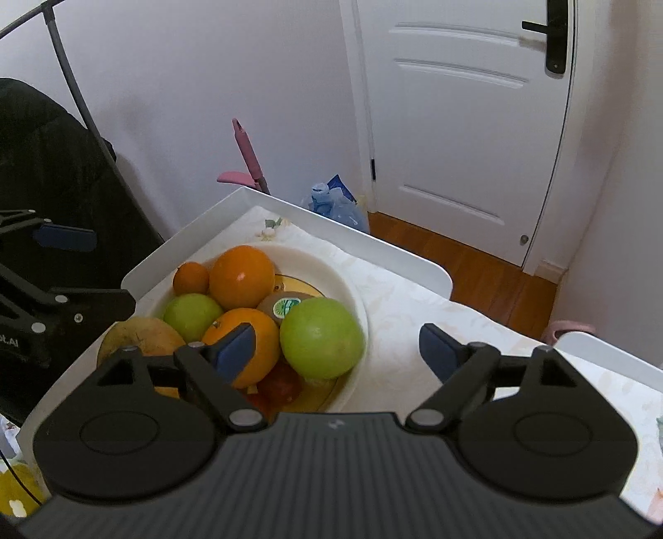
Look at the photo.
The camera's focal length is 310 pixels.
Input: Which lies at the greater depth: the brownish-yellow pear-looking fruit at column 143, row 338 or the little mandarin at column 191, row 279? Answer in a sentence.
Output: The little mandarin is further.
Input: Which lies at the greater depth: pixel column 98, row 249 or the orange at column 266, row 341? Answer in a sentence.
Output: Pixel column 98, row 249 is further.
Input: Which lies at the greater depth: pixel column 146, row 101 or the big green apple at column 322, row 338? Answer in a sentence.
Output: Pixel column 146, row 101 is further.
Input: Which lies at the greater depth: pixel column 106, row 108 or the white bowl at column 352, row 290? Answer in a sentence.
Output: Pixel column 106, row 108 is further.
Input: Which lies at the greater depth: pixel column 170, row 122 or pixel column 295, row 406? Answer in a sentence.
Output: Pixel column 170, row 122 is further.
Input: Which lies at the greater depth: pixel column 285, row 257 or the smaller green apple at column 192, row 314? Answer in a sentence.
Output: Pixel column 285, row 257 is further.
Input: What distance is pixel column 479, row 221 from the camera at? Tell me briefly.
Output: About 1.175 m.
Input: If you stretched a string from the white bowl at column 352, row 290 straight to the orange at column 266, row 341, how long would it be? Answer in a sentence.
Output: The distance is about 0.084 m.
